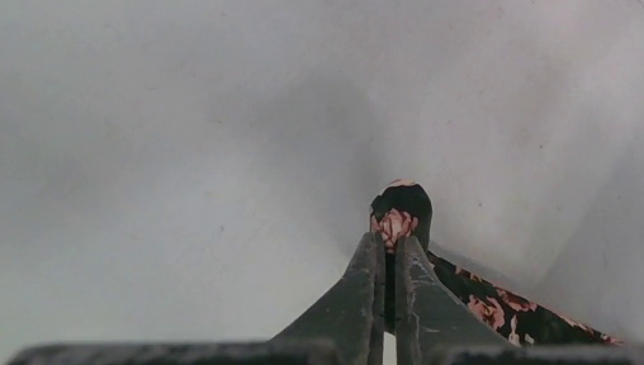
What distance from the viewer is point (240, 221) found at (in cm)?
18.5

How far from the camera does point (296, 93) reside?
0.188 metres

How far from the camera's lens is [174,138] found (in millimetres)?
179

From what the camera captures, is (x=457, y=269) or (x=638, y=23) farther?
(x=638, y=23)

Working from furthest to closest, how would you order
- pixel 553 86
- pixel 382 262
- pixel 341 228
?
pixel 553 86 > pixel 341 228 > pixel 382 262

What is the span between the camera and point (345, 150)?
19.4 cm

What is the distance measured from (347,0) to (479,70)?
0.058 m

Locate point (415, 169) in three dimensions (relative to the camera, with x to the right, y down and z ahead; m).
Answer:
(0.035, -0.005, 0.201)

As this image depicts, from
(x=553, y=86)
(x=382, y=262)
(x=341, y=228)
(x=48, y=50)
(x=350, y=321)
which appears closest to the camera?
(x=350, y=321)

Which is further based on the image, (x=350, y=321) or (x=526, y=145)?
(x=526, y=145)

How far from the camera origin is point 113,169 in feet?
0.575

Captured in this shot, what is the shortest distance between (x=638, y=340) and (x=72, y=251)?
235mm

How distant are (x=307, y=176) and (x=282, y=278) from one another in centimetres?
3.6

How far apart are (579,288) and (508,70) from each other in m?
0.100

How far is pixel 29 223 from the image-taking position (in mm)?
170

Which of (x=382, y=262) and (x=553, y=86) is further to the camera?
(x=553, y=86)

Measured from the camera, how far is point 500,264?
213 millimetres

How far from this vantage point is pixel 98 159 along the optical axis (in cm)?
17.4

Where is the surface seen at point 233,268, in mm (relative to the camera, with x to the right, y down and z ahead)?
(-28, 28, 186)

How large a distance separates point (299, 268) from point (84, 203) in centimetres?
6.9

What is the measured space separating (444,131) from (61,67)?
0.127m

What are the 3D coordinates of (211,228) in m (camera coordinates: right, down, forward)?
(-0.035, 0.015, 0.183)

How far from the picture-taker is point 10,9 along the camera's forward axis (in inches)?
6.56
